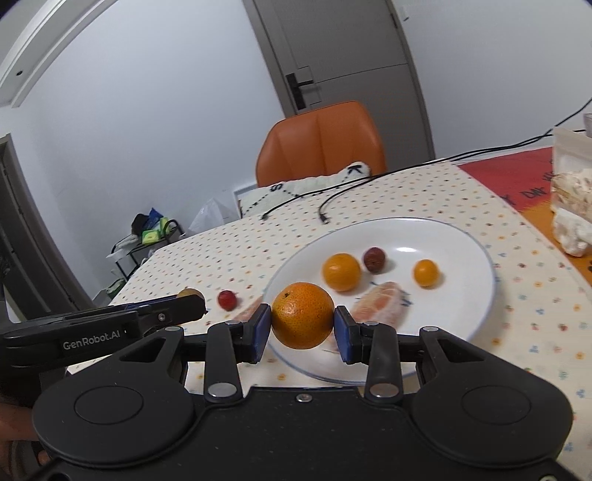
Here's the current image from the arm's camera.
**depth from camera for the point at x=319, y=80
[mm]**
Its depth is about 1478 mm.

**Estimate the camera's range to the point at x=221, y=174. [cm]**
About 178 cm.

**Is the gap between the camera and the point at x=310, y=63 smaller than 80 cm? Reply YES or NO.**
NO

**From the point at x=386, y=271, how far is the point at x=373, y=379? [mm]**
About 230 mm, straight-line.

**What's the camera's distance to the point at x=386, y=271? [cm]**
Depth: 28 cm.

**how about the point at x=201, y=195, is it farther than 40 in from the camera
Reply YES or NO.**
YES

